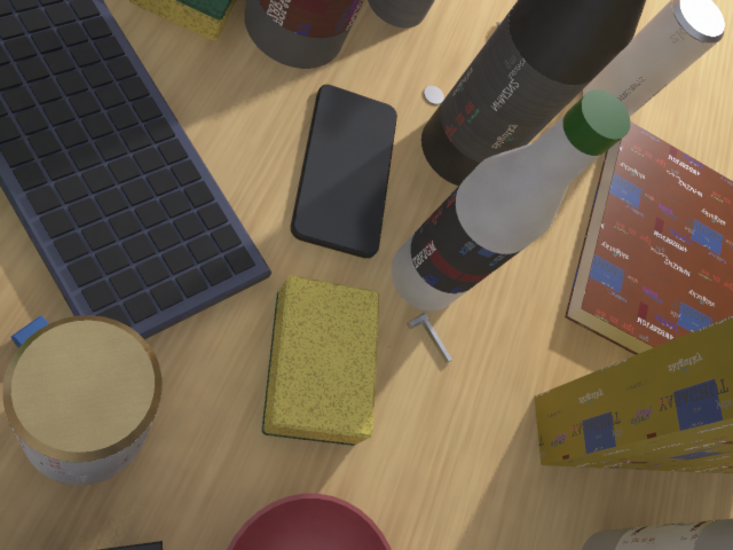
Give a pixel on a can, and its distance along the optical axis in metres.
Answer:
(83, 398), 0.353 metres

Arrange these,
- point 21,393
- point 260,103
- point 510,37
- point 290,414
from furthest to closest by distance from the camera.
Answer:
point 260,103
point 510,37
point 290,414
point 21,393

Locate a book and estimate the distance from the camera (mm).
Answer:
(654, 246), 638 mm

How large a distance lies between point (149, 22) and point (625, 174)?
17.04 inches

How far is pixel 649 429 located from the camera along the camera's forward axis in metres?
0.442

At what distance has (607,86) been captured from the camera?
2.213 feet

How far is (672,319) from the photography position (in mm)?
615

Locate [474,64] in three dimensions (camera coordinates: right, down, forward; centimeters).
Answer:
(8.1, -15.7, 54.0)

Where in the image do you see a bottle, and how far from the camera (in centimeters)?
[504, 205], 43.1 centimeters

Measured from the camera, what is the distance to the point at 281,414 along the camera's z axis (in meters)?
0.460

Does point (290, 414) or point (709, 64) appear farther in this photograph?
point (709, 64)

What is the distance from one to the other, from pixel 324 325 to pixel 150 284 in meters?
0.119

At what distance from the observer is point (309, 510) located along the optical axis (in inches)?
18.10

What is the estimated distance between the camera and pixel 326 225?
0.553 meters

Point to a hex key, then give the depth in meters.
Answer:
(431, 332), 0.552 meters

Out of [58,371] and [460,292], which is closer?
[58,371]

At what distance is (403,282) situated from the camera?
549 millimetres

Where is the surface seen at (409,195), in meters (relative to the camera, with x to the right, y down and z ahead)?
(0.036, -0.066, 0.599)

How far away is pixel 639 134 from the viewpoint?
0.686m

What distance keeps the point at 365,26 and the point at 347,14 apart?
0.092 m

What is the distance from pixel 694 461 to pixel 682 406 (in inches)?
5.62
